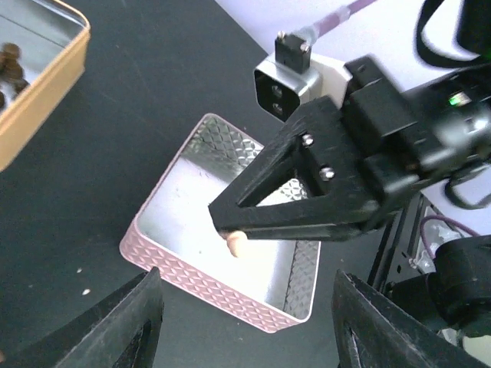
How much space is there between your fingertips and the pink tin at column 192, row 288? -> I estimate 17.9 centimeters.
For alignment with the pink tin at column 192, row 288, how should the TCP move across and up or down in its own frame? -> You'd move 4.9 centimeters to the left and 12.0 centimeters down.
